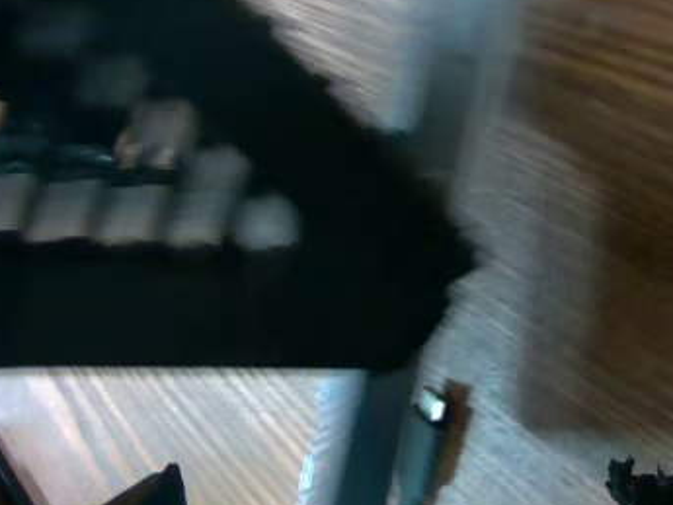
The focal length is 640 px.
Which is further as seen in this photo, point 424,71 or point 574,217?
point 424,71

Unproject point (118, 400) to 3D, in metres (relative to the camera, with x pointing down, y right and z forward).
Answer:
(0.070, -0.101, 0.309)

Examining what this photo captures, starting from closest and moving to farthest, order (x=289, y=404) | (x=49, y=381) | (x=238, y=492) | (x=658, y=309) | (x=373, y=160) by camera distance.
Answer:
(x=373, y=160), (x=658, y=309), (x=289, y=404), (x=238, y=492), (x=49, y=381)

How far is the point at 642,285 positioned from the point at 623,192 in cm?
2.0

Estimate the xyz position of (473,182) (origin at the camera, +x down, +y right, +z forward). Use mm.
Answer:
(-17, 34, 152)

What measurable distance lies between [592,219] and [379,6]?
82 millimetres

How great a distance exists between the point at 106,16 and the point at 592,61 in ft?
0.35

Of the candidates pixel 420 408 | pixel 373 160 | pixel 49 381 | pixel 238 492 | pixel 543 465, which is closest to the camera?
pixel 373 160

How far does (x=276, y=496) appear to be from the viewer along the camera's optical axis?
0.737ft

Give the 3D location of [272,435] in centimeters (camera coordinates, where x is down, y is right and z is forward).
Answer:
(6.4, -2.2, 22.3)

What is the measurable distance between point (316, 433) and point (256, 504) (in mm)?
51

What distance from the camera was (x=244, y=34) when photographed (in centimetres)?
4.9

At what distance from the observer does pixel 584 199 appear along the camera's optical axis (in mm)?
131

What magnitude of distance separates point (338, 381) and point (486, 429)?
54mm

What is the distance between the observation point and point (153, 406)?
285mm

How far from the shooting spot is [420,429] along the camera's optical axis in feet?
0.55

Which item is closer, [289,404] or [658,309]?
[658,309]

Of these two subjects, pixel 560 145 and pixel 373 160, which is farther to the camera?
pixel 560 145

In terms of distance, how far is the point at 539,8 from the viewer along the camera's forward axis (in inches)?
5.32

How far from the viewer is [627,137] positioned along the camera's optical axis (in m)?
0.12

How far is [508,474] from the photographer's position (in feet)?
0.50

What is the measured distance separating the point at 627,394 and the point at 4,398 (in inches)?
16.32

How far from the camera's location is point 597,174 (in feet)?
0.42
